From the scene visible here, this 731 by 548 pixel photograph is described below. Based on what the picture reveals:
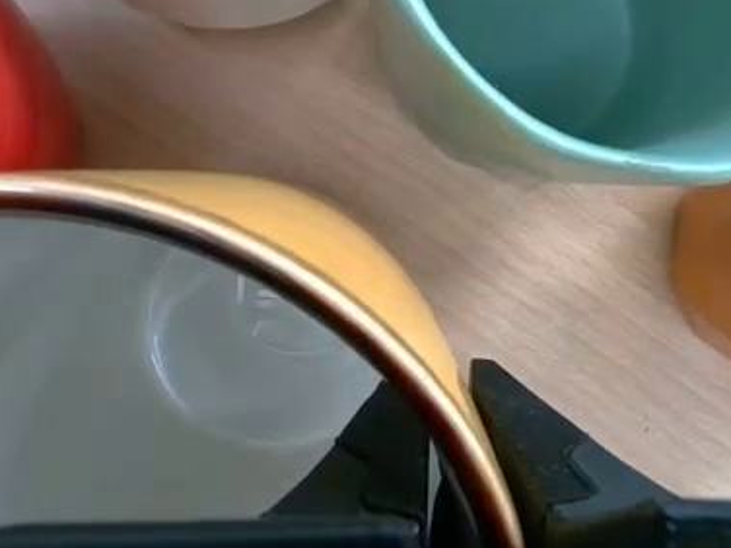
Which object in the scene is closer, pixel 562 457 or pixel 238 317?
pixel 562 457

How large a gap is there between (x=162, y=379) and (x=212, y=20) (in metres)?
0.090

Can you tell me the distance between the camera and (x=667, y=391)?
0.620 feet

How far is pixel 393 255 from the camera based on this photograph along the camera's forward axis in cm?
18.3

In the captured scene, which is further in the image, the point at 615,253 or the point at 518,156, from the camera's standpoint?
the point at 615,253

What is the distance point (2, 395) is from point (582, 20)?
16.6cm

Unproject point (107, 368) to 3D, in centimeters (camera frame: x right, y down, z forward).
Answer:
(-5.8, 2.1, 14.4)

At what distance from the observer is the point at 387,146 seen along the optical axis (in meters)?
0.180

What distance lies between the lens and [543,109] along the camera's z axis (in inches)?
6.78

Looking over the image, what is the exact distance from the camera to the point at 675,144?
119 mm

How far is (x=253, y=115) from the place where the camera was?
17.8cm

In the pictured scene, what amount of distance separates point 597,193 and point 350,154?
73 millimetres

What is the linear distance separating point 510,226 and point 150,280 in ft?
0.327

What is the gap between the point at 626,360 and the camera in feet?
0.616

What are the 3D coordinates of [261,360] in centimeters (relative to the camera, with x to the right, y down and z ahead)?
(-2.7, 2.3, 16.4)

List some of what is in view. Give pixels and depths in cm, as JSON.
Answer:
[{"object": "teal mug", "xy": [626, 30], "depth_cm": 16.9}]

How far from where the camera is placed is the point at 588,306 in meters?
0.186

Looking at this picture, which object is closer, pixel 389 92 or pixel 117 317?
pixel 117 317
